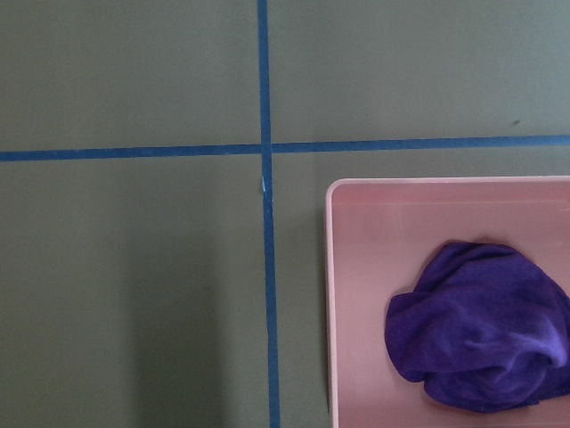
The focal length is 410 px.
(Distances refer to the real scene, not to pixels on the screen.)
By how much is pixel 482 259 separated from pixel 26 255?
0.451 metres

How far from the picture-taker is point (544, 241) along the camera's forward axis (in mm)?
420

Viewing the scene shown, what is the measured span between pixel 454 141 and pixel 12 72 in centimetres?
46.2

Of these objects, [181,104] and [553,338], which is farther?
[181,104]

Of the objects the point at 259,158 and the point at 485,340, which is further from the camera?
the point at 259,158

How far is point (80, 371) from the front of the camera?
40.6 cm

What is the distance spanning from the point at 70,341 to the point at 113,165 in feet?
0.590

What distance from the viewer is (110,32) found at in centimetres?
42.7

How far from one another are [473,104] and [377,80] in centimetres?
10.4

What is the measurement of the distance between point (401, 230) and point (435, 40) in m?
0.204

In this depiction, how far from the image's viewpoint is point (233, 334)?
41.1 cm

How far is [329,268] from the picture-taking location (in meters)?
0.316

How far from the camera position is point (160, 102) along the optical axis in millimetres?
424

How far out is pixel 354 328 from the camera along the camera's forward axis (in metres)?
0.411

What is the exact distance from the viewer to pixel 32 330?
40.8cm

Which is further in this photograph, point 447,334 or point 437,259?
point 437,259

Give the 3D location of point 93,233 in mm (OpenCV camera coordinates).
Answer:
(-195, 21, 415)

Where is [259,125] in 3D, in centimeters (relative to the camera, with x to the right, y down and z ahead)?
(-2.7, -9.0, 42.4)

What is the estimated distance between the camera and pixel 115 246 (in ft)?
1.360

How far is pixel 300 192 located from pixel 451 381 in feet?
0.746

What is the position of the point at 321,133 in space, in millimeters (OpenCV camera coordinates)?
(37, -82, 425)
